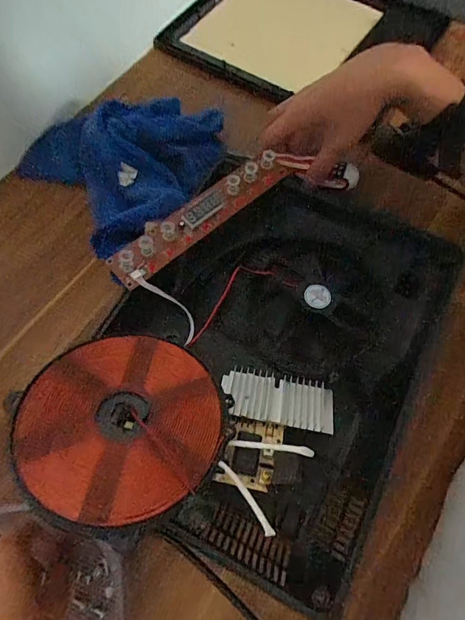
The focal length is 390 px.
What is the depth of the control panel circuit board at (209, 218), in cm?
38.6
